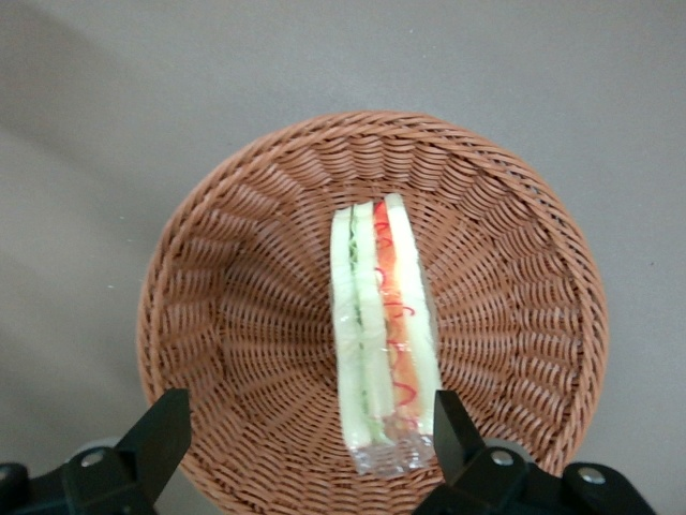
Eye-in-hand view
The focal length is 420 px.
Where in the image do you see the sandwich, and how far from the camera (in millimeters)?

<384, 323>, 214 mm

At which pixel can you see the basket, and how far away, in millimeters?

<237, 267>, 298 mm

